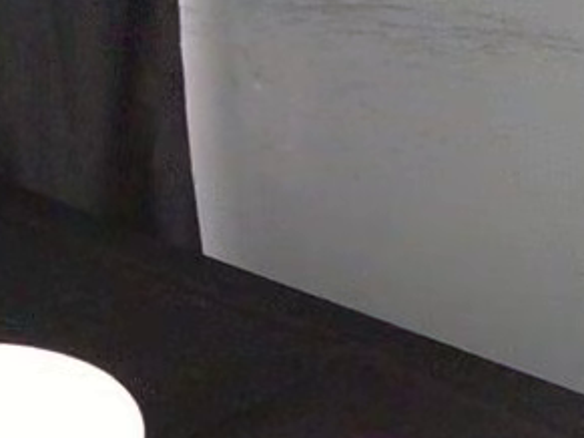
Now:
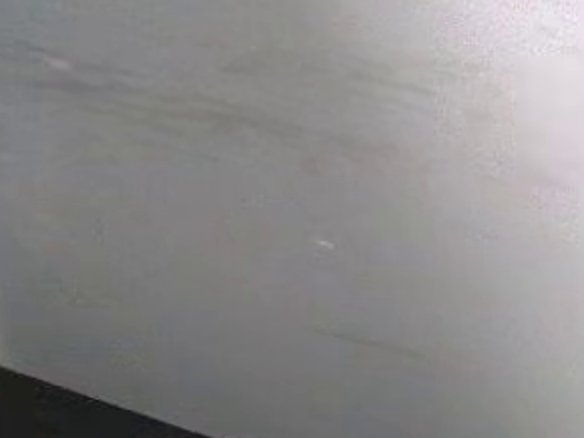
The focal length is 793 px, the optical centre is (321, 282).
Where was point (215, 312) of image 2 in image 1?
[467, 248]
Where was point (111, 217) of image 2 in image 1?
[361, 146]
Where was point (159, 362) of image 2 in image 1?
[401, 300]
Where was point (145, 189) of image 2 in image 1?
[399, 115]
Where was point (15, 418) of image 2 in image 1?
[281, 321]
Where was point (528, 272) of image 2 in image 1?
out of view
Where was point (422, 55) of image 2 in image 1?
out of view
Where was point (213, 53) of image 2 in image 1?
out of view
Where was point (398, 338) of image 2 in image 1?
out of view
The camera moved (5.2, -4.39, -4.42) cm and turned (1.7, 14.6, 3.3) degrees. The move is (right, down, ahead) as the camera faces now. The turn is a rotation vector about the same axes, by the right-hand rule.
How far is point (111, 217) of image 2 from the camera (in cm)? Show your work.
Same point in image 1: (361, 146)
Lens distortion: small
Without the rotation = (361, 146) rotated by (-1.7, -14.6, -3.3) degrees = (150, 171)
Parallax in y = 171 − 217 = -46 px
Pixels from centre = 171 − 282 = -111 px
Depth = (focal length × move down − pixels from centre × move ahead) / parallax = (793 × (-4.39) − (-111) × (-4.42)) / (-46) = (-3481.27 − 490.62) / (-46) = -3971.89 / (-46) = 86.3 cm
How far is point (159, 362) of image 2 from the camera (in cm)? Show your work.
Same point in image 1: (401, 300)
Lens distortion: small
Without the rotation = (401, 300) rotated by (-1.7, -14.6, -3.3) degrees = (199, 325)
Parallax in x = 199 − 159 = 40 px
Pixels from centre = 199 − 321 = -122 px
Depth = (focal length × move right − pixels from centre × move ahead) / parallax = (793 × 5.2 − (-122) × (-4.42)) / 40 = (4123.6 − 539.24) / 40 = 3584.36 / 40 = 89.6 cm
